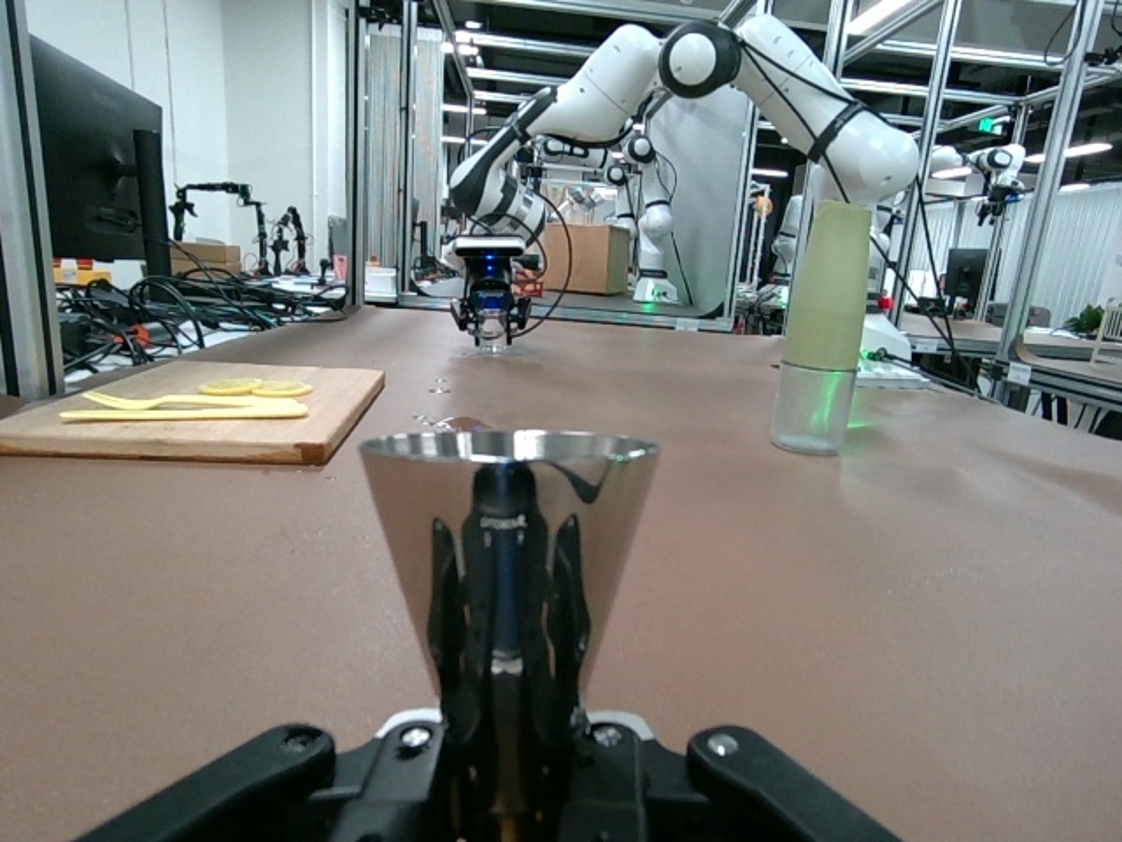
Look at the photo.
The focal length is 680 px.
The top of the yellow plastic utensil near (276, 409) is 2 centimeters above the tabletop.
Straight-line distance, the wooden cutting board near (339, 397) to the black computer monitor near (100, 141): 90 centimeters.
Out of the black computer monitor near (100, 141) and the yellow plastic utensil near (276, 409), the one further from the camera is the black computer monitor.
